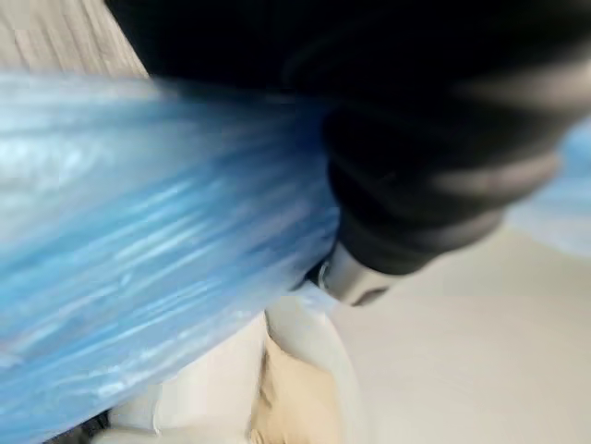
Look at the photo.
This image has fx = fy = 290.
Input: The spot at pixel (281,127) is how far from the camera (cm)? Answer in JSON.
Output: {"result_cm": 7.5}
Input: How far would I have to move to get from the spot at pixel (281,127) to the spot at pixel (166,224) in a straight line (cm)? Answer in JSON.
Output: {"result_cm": 4.1}
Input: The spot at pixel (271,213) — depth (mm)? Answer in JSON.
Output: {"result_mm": 92}
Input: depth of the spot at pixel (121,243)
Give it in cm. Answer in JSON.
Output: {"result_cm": 7.7}
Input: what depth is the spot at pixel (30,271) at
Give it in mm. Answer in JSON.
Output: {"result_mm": 66}
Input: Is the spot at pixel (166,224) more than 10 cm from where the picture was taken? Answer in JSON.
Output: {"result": false}
